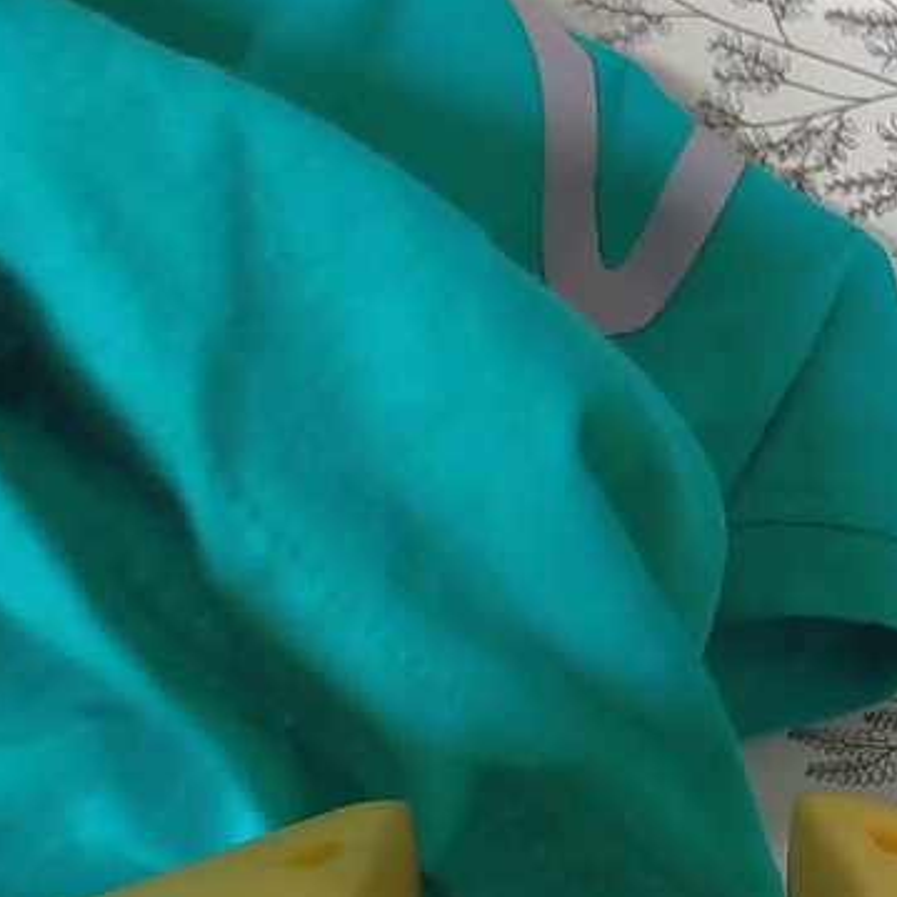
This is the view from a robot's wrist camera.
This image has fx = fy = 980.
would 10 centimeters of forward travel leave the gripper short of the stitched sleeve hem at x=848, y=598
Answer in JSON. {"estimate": false}
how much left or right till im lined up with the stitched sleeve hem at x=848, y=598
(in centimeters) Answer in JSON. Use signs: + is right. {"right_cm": 4.0}
